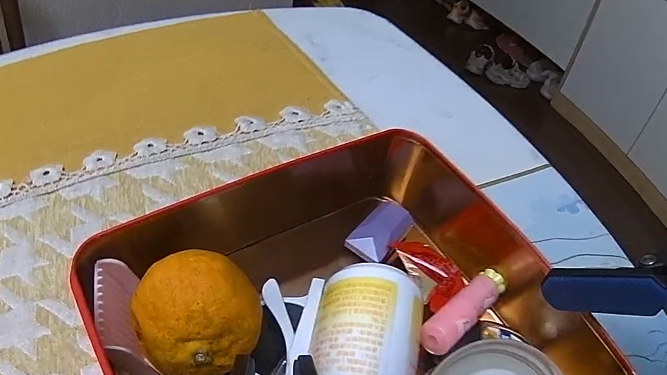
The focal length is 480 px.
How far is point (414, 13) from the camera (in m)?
2.153
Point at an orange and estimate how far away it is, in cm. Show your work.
Position in the image: (197, 315)
Opposite edges: (144, 350), (248, 277)
Apparent size = √((248 − 144)² + (350 − 277)²) = 127 px
True size ≈ 4.9 cm
Depth = focal length × true size ÷ apparent size = 480 × 4.9 ÷ 127 = 18.5 cm
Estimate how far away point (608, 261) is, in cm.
28.5
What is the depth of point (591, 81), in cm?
152.4
